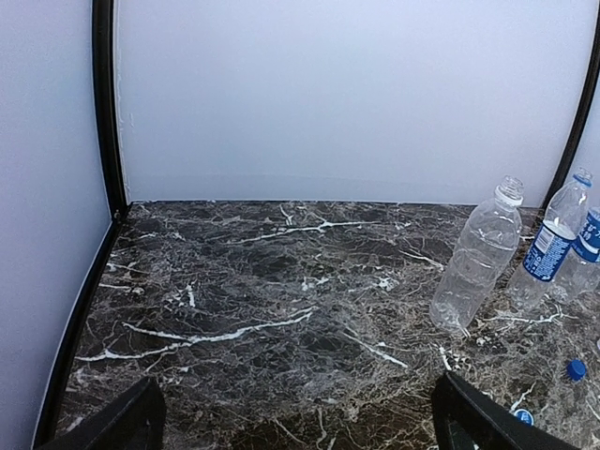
**Question:** Give me the range from the camera to pixel <379, 429>. Tell me briefly.
**Answer:** The camera is 256 mm from pixel <379, 429>.

**Question:** Give me the range from the camera to pixel <235, 422>. Tell me briefly.
**Answer:** The camera is 253 mm from pixel <235, 422>.

**Question:** Give me the range from the camera to pixel <255, 127>. Tell me briefly.
**Answer:** The camera is 568 mm from pixel <255, 127>.

**Question:** Give me the range from the camera to pixel <519, 362>. Tell me briefly.
**Answer:** The camera is 322 mm from pixel <519, 362>.

**Question:** Give me the range from the camera to pixel <368, 55>. Tell me briefly.
**Answer:** The camera is 525 mm from pixel <368, 55>.

**Question:** Give me the range from the camera to pixel <45, 335>. Tell me briefly.
**Answer:** The camera is 284 mm from pixel <45, 335>.

**Question:** I want to know how far pixel <148, 334> is from the camera. Tell me briefly.
**Answer:** Maybe 322 mm.

